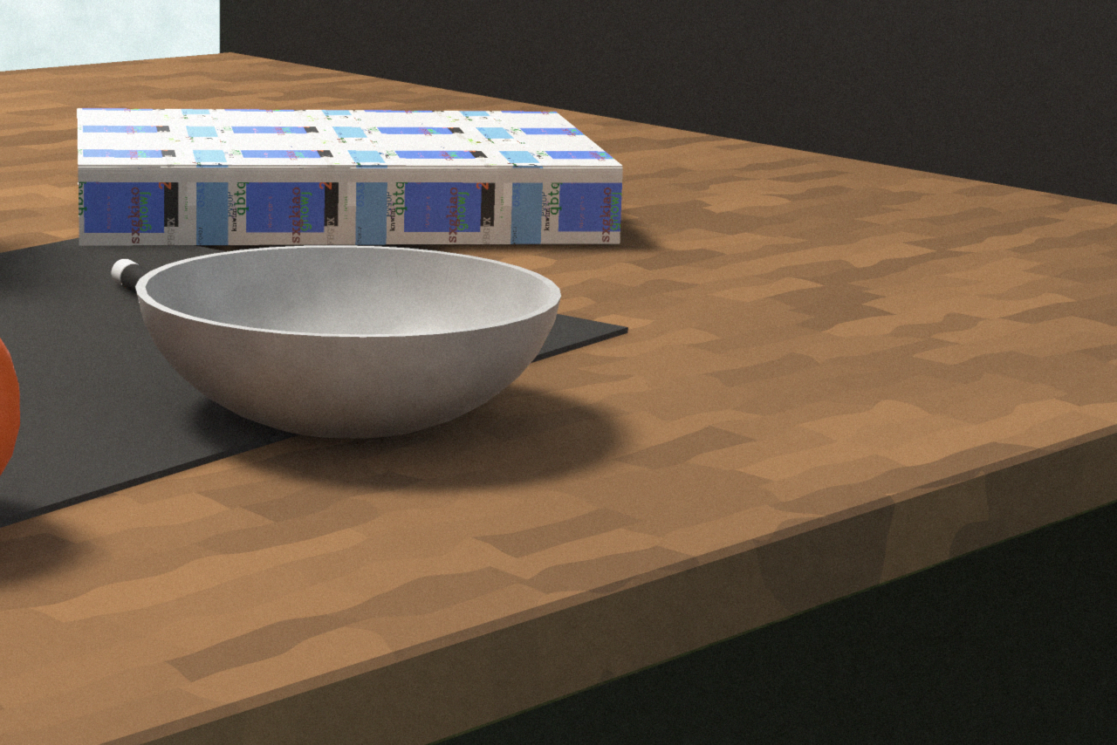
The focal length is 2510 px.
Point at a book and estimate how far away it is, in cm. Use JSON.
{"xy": [341, 178], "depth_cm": 105.2}
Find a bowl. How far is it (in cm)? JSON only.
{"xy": [347, 301], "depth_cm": 84.7}
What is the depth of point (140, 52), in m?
3.082
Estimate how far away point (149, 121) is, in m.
1.148
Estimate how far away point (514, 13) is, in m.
1.497
